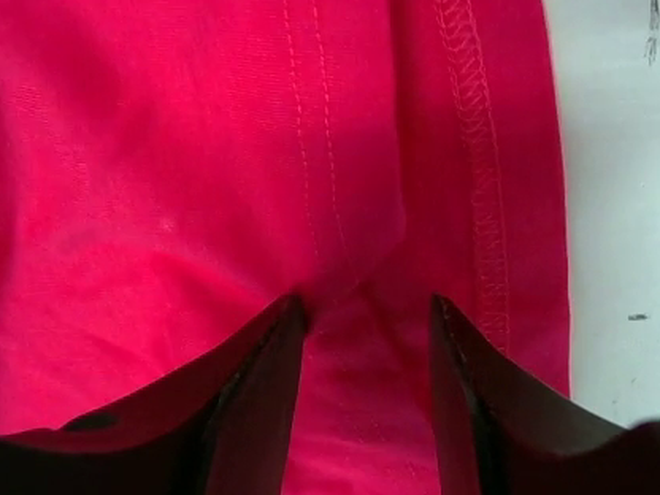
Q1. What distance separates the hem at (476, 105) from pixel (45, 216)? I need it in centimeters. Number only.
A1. 10.8

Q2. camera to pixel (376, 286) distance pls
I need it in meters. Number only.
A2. 0.151

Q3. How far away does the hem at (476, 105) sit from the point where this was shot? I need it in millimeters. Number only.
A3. 126

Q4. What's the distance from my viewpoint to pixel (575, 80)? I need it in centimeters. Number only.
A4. 12.0

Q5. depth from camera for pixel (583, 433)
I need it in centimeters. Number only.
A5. 6.9

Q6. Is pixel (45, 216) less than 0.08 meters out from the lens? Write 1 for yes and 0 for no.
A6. 0

